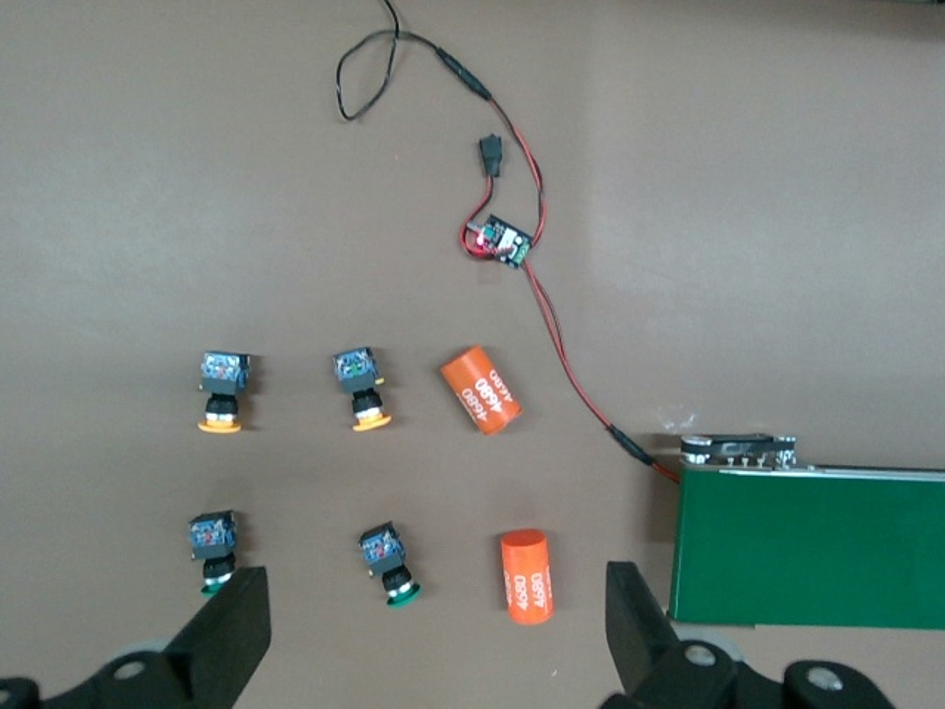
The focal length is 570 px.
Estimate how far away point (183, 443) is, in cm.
58.1
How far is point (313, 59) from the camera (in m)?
0.543
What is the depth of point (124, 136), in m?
0.545
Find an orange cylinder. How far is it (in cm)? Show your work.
Location: (474, 377)
Opposite edges: (459, 356), (506, 426)
Span in the image = sqrt((506 - 459)^2 + (426 - 356)^2) = 84 px
True span: about 8.0 cm
Distance = focal length * true span / span in the image = 570 * 8.0 / 84 = 54.3 cm
